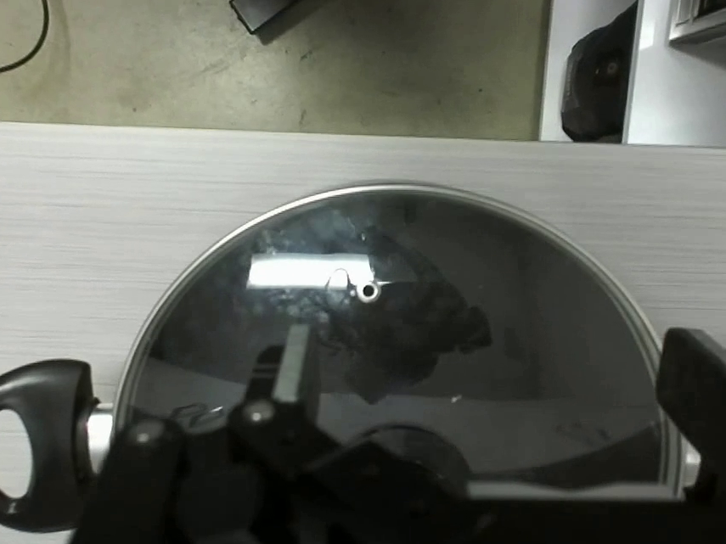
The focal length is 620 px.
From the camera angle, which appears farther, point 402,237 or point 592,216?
point 592,216

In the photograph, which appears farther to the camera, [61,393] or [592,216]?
[592,216]

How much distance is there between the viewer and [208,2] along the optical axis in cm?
121.1

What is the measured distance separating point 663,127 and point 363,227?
0.601m

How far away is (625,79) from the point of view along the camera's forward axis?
81.4cm

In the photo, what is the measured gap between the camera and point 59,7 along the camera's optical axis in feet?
3.975

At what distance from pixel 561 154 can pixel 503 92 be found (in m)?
0.937

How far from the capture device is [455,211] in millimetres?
250

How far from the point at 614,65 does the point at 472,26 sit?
43.9 centimetres

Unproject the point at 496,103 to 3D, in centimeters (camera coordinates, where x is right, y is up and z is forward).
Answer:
(26.4, 33.3, 123.2)

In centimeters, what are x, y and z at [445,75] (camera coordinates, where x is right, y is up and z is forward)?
(16.2, 38.8, 123.0)

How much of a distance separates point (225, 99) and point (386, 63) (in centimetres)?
32.8

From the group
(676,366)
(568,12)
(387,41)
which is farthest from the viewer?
(387,41)

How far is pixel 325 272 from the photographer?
10.26 inches

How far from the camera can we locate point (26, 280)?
376mm

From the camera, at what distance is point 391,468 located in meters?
0.093

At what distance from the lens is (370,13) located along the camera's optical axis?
1.215 m
